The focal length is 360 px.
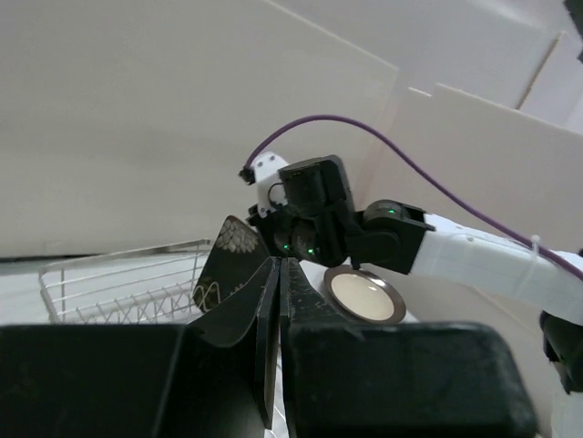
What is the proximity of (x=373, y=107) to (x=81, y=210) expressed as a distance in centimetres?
75.8

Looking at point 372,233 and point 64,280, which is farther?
point 64,280

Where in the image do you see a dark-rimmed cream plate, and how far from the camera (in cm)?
(363, 295), 92.7 cm

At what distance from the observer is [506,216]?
807mm

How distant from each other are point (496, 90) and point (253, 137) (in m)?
1.04

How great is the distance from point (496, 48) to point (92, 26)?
1.23 metres

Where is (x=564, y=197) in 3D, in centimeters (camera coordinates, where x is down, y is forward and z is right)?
(-5.4, 72.1, 55.3)

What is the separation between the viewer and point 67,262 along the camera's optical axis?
0.65 metres

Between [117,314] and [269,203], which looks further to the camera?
[117,314]

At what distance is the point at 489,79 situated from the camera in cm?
126.0

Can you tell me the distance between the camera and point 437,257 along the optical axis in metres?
0.36

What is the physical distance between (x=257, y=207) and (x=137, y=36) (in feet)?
1.20

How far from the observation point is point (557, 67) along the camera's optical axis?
1.48m

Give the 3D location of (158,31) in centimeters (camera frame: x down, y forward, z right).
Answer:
(-32.2, 59.2, -22.7)

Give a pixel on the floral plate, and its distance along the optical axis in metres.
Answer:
(224, 265), 0.636 metres

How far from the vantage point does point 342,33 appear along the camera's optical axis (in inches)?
32.30

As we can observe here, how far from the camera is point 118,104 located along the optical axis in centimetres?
61.2

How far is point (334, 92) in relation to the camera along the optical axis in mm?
876

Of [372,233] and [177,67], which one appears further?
[177,67]
